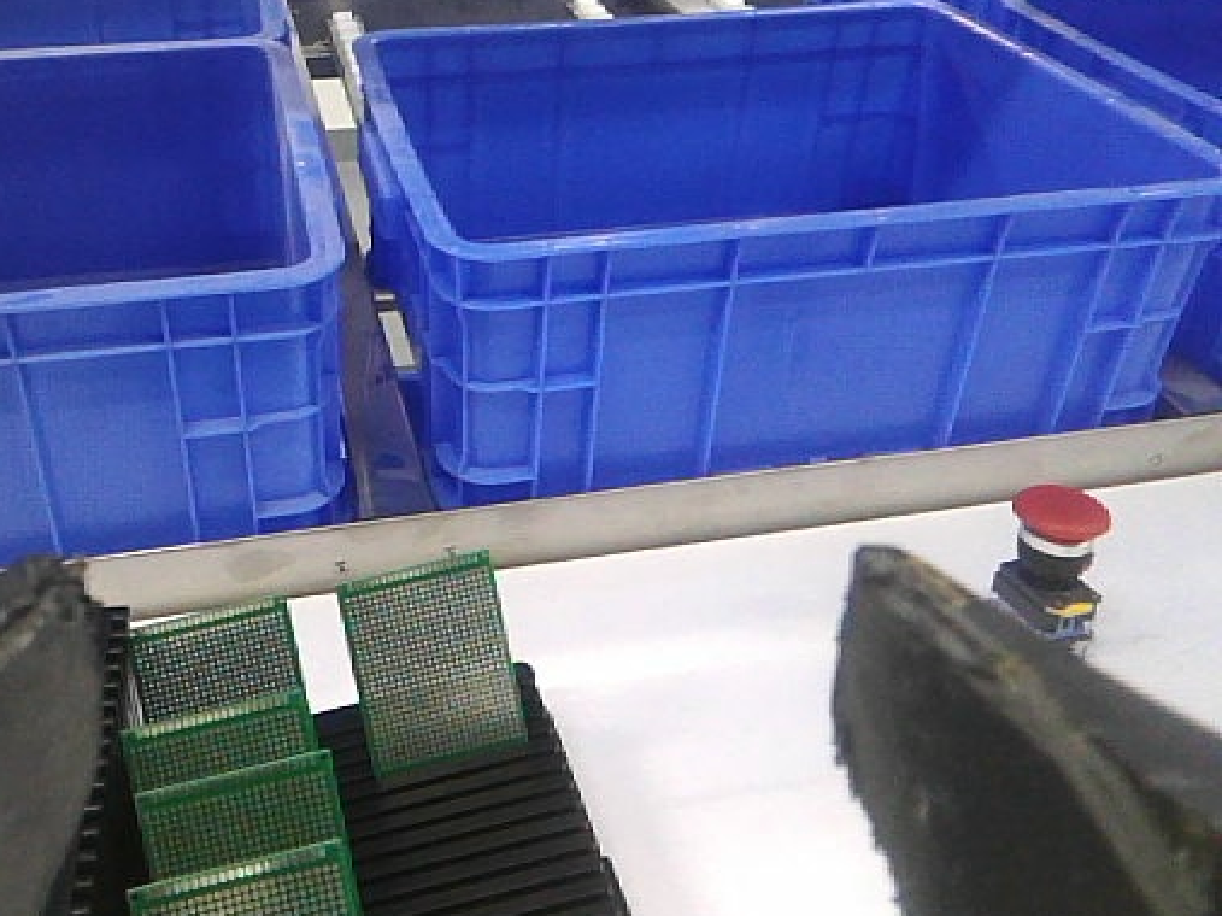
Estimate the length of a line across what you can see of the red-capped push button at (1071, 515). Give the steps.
True size ~ 3.7 cm
Opposite edges: (1018, 515), (1109, 515)
Size in pixels = 1109 - 1018 = 91 px
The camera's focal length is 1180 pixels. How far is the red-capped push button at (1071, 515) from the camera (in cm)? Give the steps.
Distance = focal length * true size / size in pixels = 1180 * 3.7 / 91 = 48.0 cm
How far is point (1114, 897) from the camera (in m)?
0.070
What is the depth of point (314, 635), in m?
0.570
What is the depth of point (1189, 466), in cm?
67.6
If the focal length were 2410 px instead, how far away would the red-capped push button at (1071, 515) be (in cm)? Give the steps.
Distance = focal length * true size / size in pixels = 2410 * 3.7 / 91 = 98.0 cm
